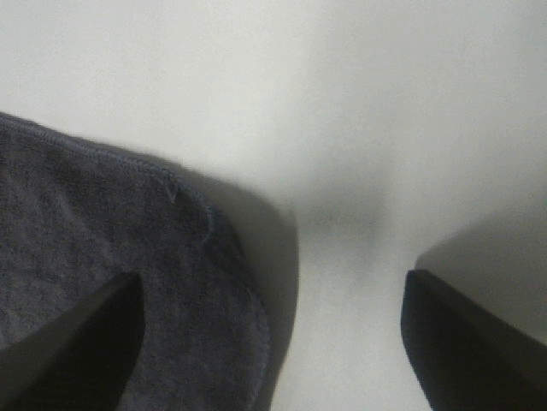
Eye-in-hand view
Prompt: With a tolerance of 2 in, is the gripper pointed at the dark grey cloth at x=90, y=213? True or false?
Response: False.

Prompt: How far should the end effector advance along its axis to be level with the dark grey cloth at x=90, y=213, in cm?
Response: 6.3 cm.

